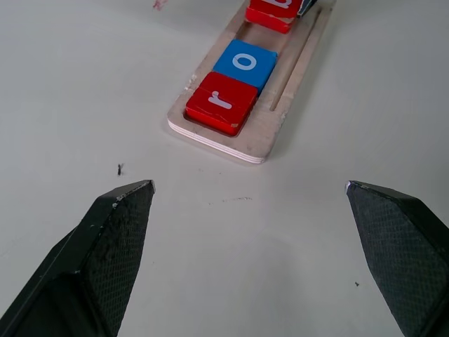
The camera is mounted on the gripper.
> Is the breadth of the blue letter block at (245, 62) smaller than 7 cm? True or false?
true
